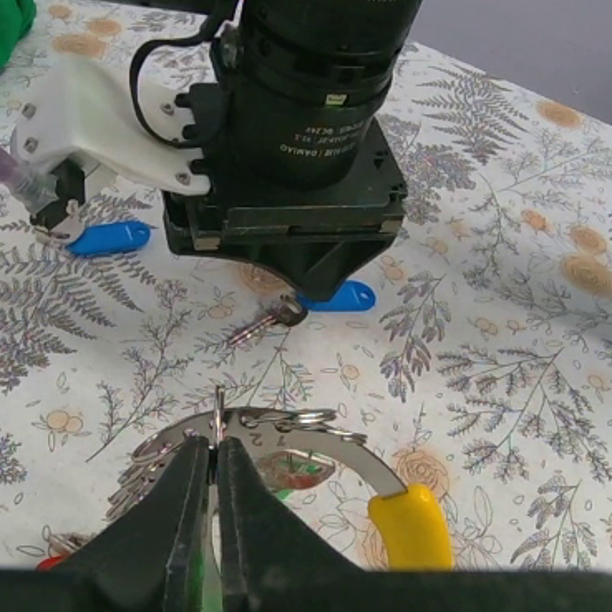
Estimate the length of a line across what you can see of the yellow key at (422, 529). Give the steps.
True span ≈ 1.8 cm
Endpoints: (382, 543), (447, 521)
Span in the image = √((447 - 382)² + (543 - 521)²) = 69 px
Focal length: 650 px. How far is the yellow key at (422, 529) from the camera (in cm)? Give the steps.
Distance = focal length × true span / span in the image = 650 × 1.8 / 69 = 17.0 cm
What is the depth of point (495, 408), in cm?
33.8
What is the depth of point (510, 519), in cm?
29.8
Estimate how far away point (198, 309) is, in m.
0.345
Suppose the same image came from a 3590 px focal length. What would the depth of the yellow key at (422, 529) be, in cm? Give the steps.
Distance = focal length × true span / span in the image = 3590 × 1.8 / 69 = 93.7 cm
